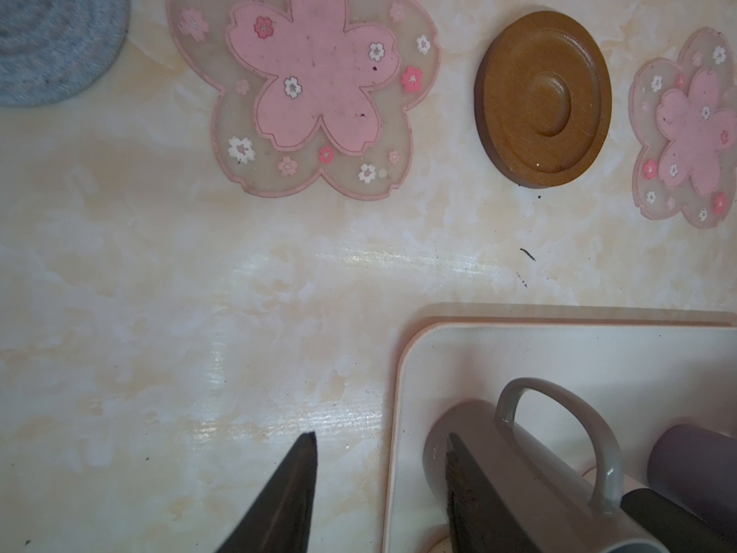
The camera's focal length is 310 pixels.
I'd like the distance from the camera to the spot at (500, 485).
The camera is 6.6in from the spot at (500, 485).

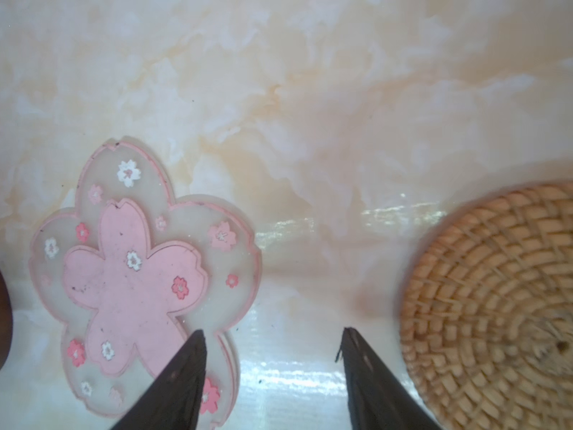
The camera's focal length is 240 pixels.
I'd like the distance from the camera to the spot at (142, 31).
The camera is 4.6in from the spot at (142, 31).

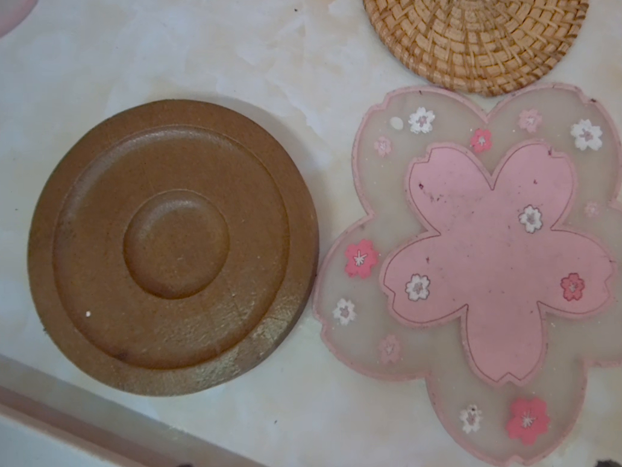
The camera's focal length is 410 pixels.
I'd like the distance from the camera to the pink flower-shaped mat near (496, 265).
The camera is 6.3in from the pink flower-shaped mat near (496, 265).

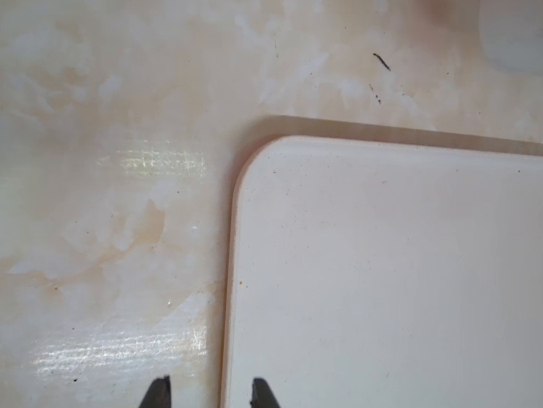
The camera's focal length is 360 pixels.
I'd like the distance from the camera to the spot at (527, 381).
The camera is 14.5in from the spot at (527, 381).

